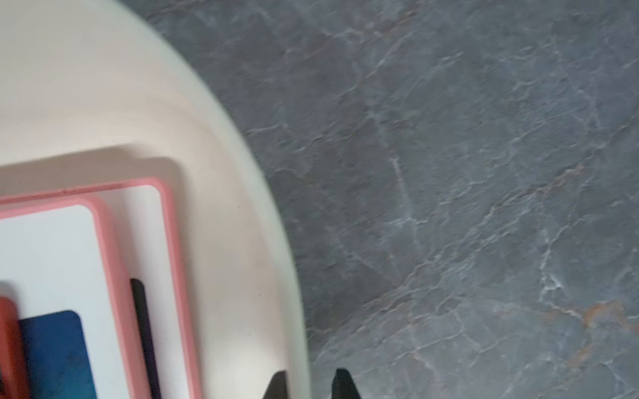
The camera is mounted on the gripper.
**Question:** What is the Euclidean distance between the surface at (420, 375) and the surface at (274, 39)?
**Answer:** 12.5 cm.

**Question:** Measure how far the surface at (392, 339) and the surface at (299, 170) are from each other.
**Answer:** 6.7 cm.

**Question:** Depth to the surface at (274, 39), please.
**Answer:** 11.7 cm.

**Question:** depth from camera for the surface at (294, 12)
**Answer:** 11.7 cm.

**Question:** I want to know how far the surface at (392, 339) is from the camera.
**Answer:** 12.3 cm.

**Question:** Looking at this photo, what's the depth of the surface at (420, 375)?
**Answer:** 12.5 cm.

